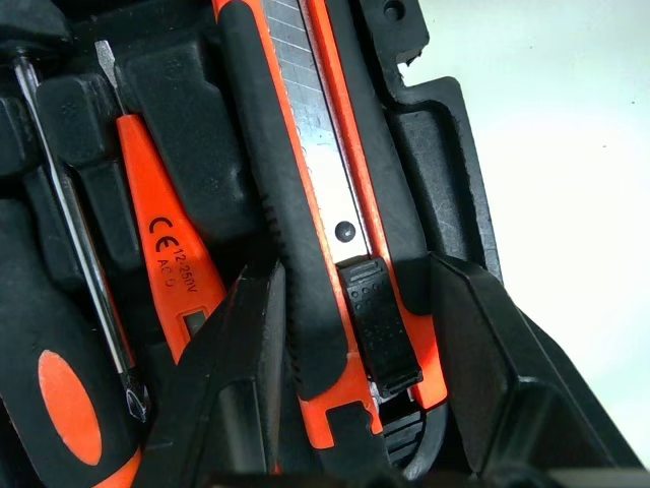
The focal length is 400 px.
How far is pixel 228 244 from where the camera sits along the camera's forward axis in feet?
0.327

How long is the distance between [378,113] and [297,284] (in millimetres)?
45

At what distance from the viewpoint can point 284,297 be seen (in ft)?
0.323

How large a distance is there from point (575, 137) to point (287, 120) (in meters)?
0.093

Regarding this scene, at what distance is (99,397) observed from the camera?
0.098 m

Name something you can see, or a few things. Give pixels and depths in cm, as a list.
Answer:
- utility knife [316,203]: 9.9 cm

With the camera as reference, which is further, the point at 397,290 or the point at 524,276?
the point at 524,276

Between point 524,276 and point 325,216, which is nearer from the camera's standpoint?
point 325,216

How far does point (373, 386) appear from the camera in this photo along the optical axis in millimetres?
102

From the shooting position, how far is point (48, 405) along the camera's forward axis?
94 mm

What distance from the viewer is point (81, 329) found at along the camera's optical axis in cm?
9.8

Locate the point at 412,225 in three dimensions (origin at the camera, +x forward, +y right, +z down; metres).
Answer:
(0.105, 0.021, -0.005)

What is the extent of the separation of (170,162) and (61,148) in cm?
2.5

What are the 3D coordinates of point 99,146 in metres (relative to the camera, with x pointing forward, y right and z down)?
(0.093, -0.055, -0.023)

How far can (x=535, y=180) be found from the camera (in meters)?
0.125

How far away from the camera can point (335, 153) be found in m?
0.102

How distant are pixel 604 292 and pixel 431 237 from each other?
0.240ft

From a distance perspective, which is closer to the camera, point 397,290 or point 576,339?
point 397,290
